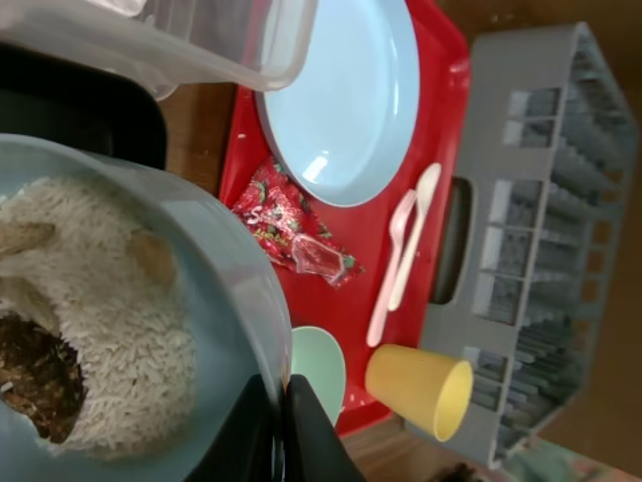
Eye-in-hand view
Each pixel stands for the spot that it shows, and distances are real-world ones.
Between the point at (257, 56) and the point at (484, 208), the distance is 15 inches.
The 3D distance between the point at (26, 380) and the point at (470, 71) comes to 19 inches.
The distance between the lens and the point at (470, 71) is 19 inches.
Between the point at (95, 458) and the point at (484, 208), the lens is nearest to the point at (95, 458).
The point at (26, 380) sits 5 inches from the camera.
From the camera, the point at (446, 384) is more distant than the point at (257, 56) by 8 inches.
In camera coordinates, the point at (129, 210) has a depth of 4 inches.
